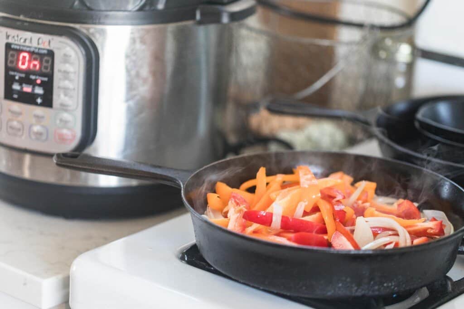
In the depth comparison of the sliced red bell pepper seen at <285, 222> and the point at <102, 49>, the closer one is the sliced red bell pepper seen at <285, 222>.
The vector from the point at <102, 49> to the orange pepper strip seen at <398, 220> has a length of 34 centimeters.
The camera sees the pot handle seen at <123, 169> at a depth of 94 centimeters.
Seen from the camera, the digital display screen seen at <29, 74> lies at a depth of 104 centimeters.
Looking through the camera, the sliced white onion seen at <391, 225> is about 89 centimeters away.
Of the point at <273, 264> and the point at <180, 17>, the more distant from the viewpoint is the point at <180, 17>.
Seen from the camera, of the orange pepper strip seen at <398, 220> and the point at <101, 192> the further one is the point at <101, 192>.
